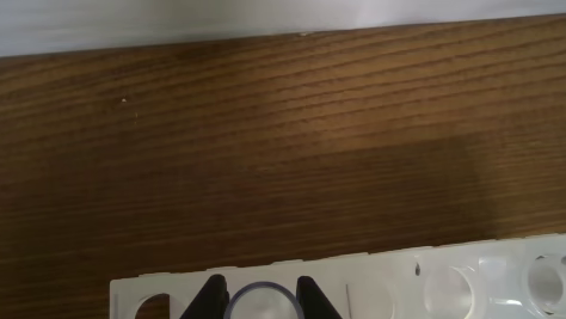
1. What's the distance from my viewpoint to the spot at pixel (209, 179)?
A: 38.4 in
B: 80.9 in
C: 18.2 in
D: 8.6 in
D
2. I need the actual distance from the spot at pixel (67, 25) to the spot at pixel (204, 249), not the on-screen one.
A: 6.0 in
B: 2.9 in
A
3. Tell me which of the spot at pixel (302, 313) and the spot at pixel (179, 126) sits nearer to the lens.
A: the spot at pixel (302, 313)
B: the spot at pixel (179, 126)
A
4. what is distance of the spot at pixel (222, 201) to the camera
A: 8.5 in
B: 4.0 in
A
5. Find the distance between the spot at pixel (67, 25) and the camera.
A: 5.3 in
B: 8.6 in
B
